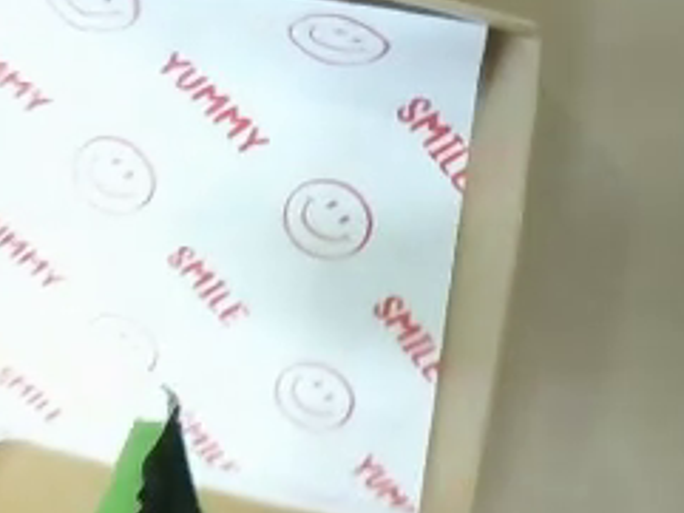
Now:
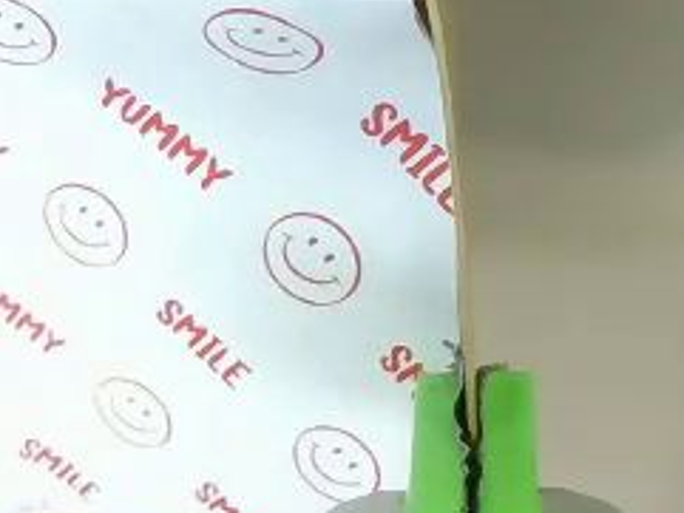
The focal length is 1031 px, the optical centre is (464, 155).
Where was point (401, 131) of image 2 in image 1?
moved
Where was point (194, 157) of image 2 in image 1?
moved
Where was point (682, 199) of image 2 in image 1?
out of view
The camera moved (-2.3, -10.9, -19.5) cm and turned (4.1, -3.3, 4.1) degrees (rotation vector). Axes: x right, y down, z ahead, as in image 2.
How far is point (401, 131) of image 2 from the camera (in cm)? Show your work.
In image 1: it moved, so can't triangulate
Depth by eye ≈ 13.4 cm
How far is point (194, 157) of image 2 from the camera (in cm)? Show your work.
In image 1: it moved, so can't triangulate
Depth by eye ≈ 13.6 cm
